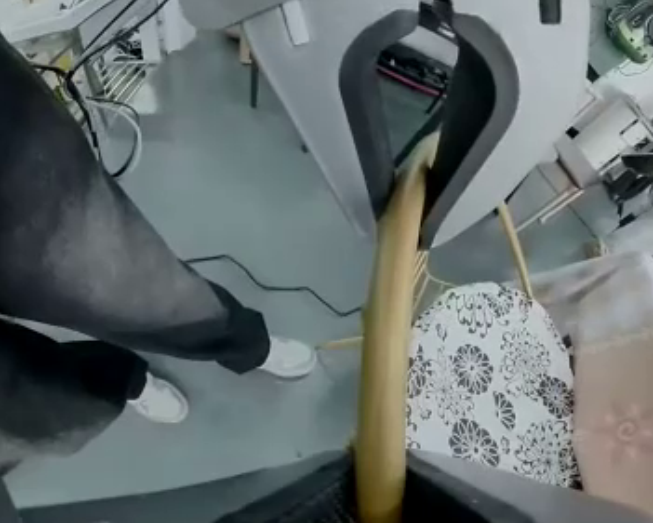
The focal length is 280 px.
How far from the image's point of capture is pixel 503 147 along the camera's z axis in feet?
0.25

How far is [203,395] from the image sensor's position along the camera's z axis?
0.68 metres

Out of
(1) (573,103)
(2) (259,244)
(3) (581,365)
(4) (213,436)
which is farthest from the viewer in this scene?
(2) (259,244)

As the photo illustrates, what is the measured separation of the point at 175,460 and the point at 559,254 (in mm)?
1963

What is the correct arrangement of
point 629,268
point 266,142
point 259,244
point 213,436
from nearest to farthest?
1. point 629,268
2. point 213,436
3. point 259,244
4. point 266,142

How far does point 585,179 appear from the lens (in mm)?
940

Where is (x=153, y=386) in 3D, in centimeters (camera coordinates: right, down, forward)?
(-43.9, 28.8, 61.4)

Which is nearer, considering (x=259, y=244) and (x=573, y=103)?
(x=573, y=103)

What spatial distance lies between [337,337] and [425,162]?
76.3 cm

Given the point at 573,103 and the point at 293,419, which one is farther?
the point at 293,419

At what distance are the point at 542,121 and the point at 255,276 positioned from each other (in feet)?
2.79

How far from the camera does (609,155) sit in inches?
72.13

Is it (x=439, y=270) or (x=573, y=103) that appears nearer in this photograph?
(x=573, y=103)

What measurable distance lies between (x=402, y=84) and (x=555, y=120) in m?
1.93

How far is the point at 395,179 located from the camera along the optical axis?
0.362ft

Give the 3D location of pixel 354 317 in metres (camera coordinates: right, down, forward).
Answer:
(0.085, 0.174, 0.864)

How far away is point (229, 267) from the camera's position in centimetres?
86.5

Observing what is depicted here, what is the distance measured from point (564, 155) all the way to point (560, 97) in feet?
4.55

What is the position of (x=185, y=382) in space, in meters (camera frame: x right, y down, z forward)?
(-0.391, 0.309, 0.690)

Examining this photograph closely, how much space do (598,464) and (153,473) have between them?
3.322 feet

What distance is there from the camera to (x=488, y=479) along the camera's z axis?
0.195 ft

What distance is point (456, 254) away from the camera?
3.590ft

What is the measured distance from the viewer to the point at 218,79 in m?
1.29
